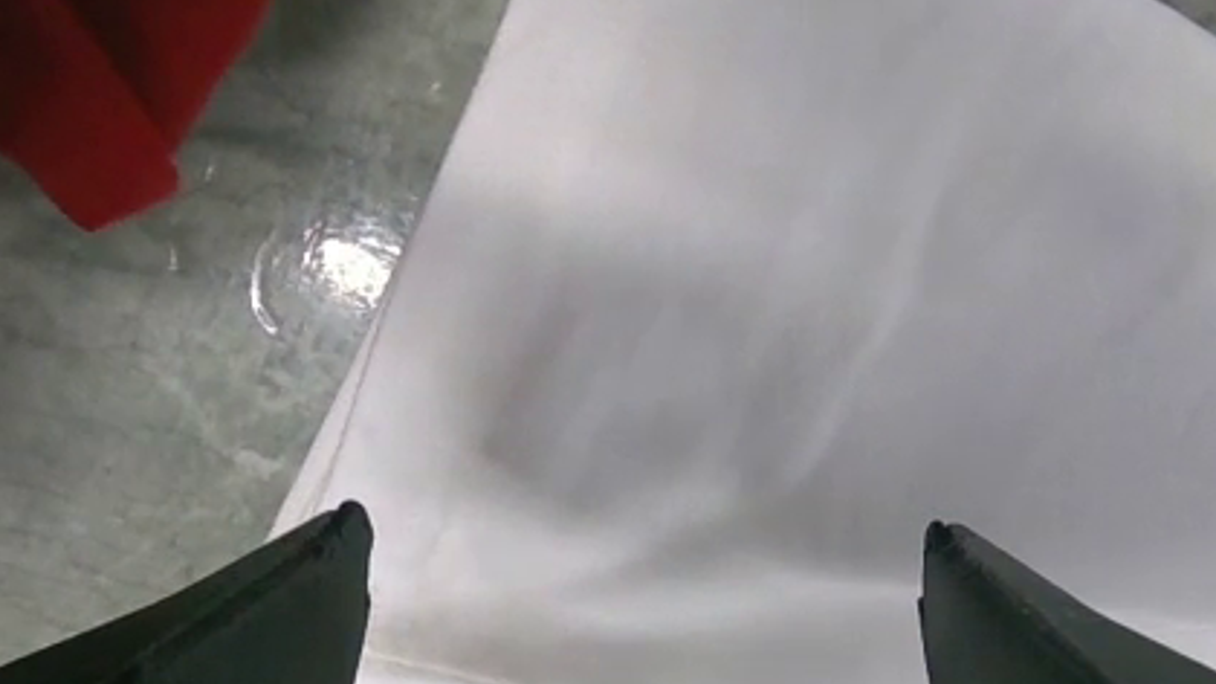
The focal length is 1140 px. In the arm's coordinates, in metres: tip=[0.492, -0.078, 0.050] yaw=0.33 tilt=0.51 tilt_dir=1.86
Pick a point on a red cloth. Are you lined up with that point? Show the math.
Red cloth: at (96, 10)
Where the gripper would land: (648, 436)
Offset right in the picture ≈ -0.054 m
Offset up in the picture ≈ 0.067 m
Picture right, in the arm's axes = (cos(yaw), sin(yaw)) = (cos(0.33), sin(0.33)) = (0.946, 0.324)
Picture up, in the arm's axes = (-sin(yaw), cos(yaw)) = (-0.324, 0.946)
Move = offset right * picture right + offset up * picture up = -0.054 * (0.946, 0.324) + 0.067 * (-0.324, 0.946) = (-0.073, 0.046) m
New position = tip + move = (0.492, -0.078) + (-0.073, 0.046) = (0.419, -0.032) m
Distance to move = sqrt((-0.073)^2 + 0.046^2) = 0.086 m
Lined up (within 0.02 m)? 0.086 >= 0.02, so no
